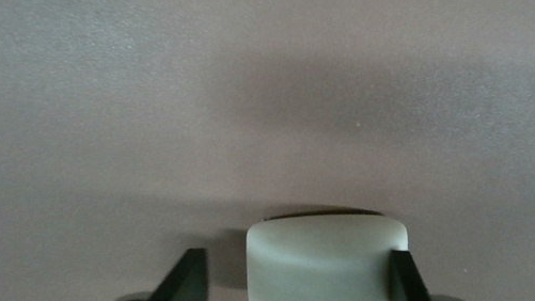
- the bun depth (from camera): 14 centimetres
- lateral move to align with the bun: Right 1 centimetre
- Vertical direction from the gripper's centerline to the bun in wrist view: Up
